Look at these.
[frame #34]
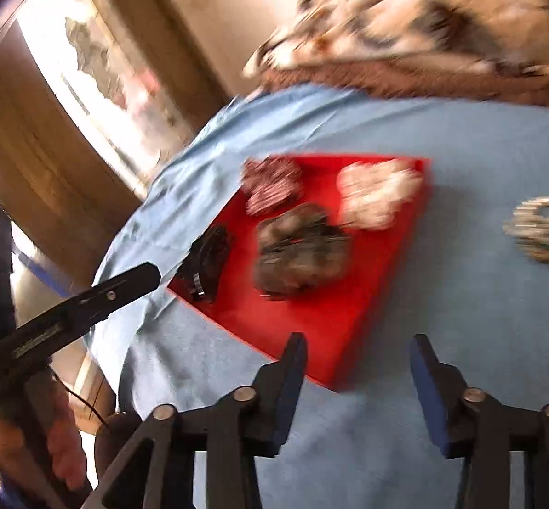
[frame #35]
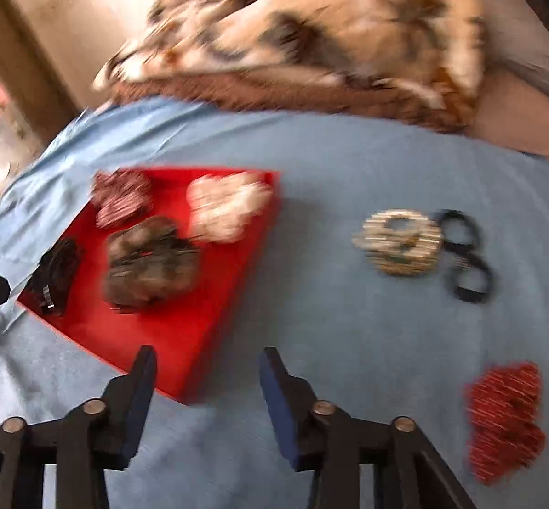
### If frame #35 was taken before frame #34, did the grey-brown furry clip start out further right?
No.

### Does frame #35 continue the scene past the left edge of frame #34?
No.

